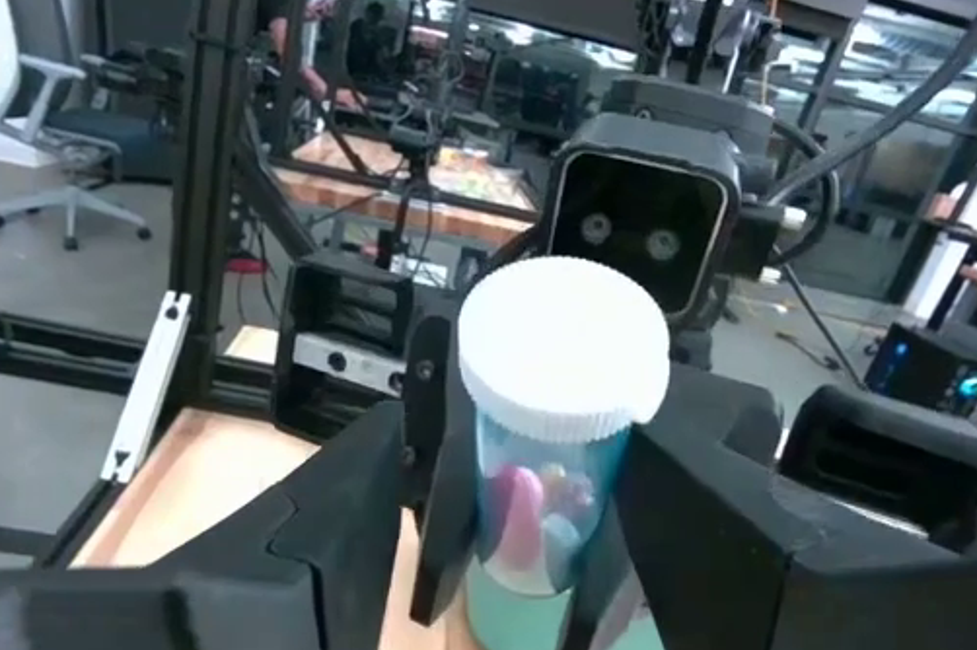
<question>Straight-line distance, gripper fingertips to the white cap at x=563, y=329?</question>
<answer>0.030 m</answer>
